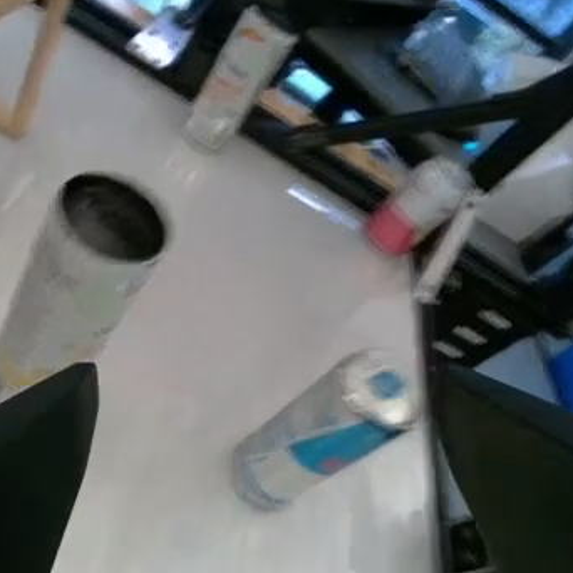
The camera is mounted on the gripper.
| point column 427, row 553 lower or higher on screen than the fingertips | lower |
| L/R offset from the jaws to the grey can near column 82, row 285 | 7 centimetres to the left |
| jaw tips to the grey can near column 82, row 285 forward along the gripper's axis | 13 centimetres |
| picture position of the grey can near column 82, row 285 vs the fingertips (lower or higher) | higher |
